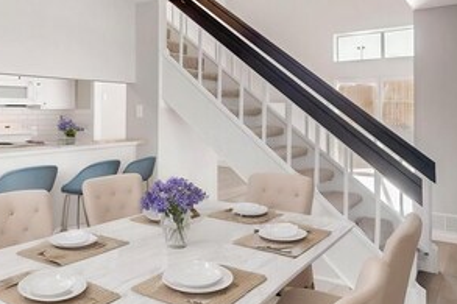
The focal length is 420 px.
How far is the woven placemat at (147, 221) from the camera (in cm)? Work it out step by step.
Opposite edges: (131, 217), (160, 224)
Real size ≈ 15.7 cm
Size in the image = √((160 - 131)² + (224 - 217)²) = 30 px
Depth = focal length × real size / size in the image = 420 × 15.7 / 30 = 219.8 cm
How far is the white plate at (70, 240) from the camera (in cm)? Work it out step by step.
Opposite edges: (48, 243), (97, 236)
Real size ≈ 21.4 cm
Size in the image = √((97 - 48)² + (243 - 236)²) = 49 px
Depth = focal length × real size / size in the image = 420 × 21.4 / 49 = 183.4 cm
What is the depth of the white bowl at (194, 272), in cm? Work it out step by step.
Opposite edges: (162, 274), (225, 274)
Real size ≈ 21.6 cm
Size in the image = 225 - 162 = 63 px
Depth = focal length × real size / size in the image = 420 × 21.6 / 63 = 144.0 cm
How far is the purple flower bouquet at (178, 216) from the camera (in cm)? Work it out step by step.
Opposite edges: (193, 182), (167, 243)
Real size ≈ 27.9 cm
Size in the image = √((193 - 167)² + (243 - 182)²) = 66 px
Depth = focal length × real size / size in the image = 420 × 27.9 / 66 = 177.5 cm
